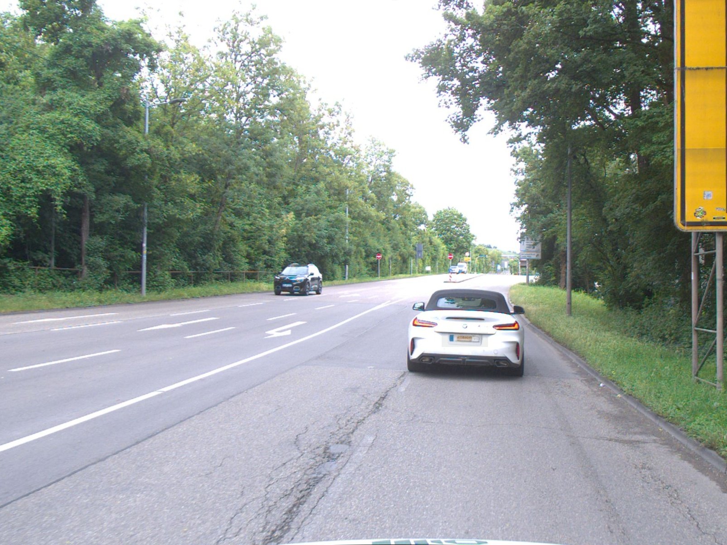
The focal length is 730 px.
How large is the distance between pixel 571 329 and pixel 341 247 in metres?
46.2

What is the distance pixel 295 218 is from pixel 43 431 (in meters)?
50.7

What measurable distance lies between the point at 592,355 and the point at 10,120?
20.2 m

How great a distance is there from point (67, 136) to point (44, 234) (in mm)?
4097

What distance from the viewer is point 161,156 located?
2642 centimetres

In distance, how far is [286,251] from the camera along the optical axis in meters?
52.8

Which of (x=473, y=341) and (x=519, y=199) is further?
(x=519, y=199)

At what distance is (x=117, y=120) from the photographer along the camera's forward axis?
92.7 feet

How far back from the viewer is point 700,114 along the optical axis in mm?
9238

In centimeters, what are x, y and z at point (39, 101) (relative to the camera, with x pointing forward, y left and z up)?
(2448, 1061, 535)

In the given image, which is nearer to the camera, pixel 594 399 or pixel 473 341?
pixel 594 399

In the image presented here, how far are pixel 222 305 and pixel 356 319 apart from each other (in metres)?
8.31

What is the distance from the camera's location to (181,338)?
16.6m

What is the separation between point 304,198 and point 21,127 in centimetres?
3395

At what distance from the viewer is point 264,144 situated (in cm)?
3743

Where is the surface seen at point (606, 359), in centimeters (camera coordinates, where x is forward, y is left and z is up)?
(1188, -398, -136)

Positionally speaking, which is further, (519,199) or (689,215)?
(519,199)

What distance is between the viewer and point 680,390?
8.35m

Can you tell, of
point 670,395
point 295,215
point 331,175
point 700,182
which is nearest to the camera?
point 670,395

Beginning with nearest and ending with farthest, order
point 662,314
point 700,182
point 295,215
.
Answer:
point 700,182 < point 662,314 < point 295,215

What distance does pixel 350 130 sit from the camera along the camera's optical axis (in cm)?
7075

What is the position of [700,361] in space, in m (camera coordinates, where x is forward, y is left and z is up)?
(11.58, -5.40, -1.36)

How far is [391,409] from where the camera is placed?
842cm
